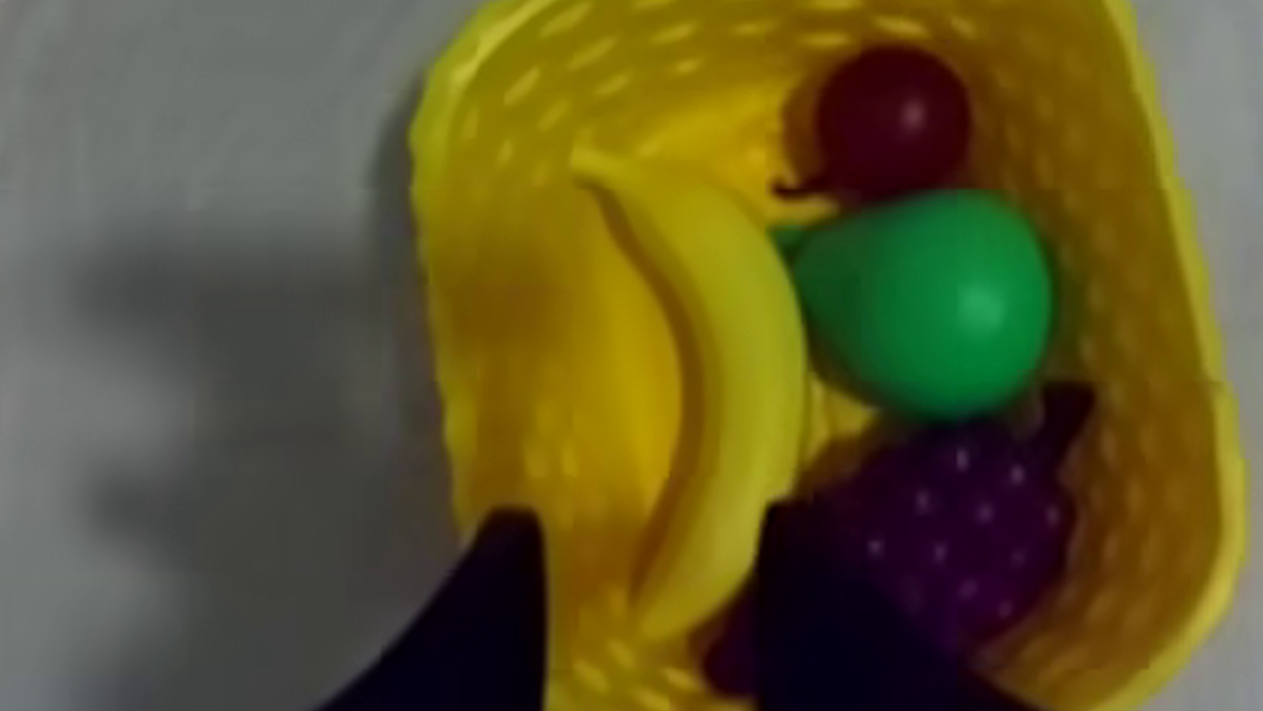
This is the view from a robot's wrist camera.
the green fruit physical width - 71 millimetres
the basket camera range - 351 millimetres
